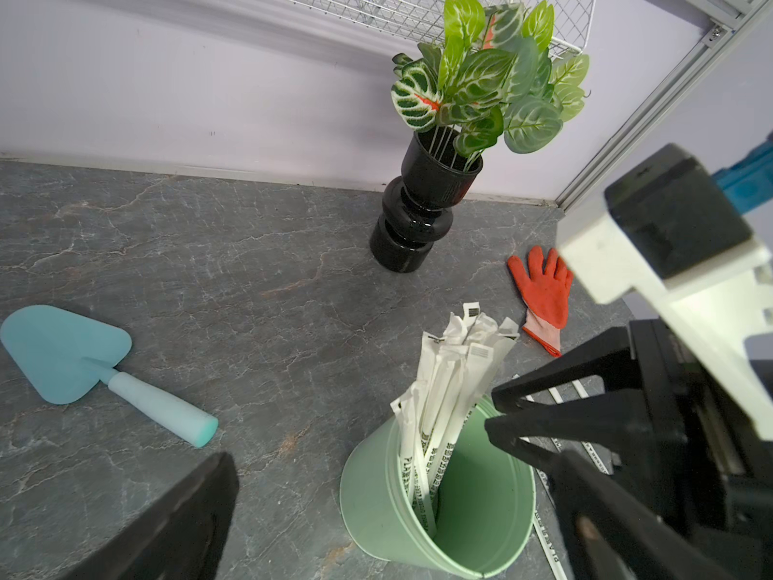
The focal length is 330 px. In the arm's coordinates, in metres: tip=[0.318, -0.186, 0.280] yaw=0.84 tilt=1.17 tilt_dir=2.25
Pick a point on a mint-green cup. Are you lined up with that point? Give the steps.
Mint-green cup: pixel (385, 497)
Spot straight below the gripper: (284, 533)
Offset right in the picture: about 0.045 m
Offset up in the picture: about 0.011 m
Picture right, in the arm's axes = (cos(yaw), sin(yaw)) = (cos(0.84), sin(0.84)) = (0.667, 0.745)
Picture up, in the arm's axes = (-sin(yaw), cos(yaw)) = (-0.745, 0.667)
Move = offset right * picture right + offset up * picture up = 0.045 * (0.667, 0.745) + 0.011 * (-0.745, 0.667) = (0.022, 0.041) m
Target = tip + move = (0.318, -0.186) + (0.022, 0.041) = (0.340, -0.145) m
Length of the move = sqrt(0.022^2 + 0.041^2) = 0.047 m
Lined up (within 0.02 m)? 0.047 >= 0.02, so no
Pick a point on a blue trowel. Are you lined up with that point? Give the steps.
Blue trowel: pixel (64, 356)
Spot straight below the gripper: (284, 533)
Offset right in the picture: about -0.219 m
Offset up in the picture: about 0.118 m
Picture right, in the arm's axes = (cos(yaw), sin(yaw)) = (cos(0.84), sin(0.84)) = (0.667, 0.745)
Picture up, in the arm's axes = (-sin(yaw), cos(yaw)) = (-0.745, 0.667)
Move = offset right * picture right + offset up * picture up = -0.219 * (0.667, 0.745) + 0.118 * (-0.745, 0.667) = (-0.234, -0.084) m
Target = tip + move = (0.318, -0.186) + (-0.234, -0.084) = (0.084, -0.270) m
Length of the move = sqrt((-0.234)^2 + (-0.084)^2) = 0.249 m
Lined up (within 0.02 m)? 0.249 >= 0.02, so no
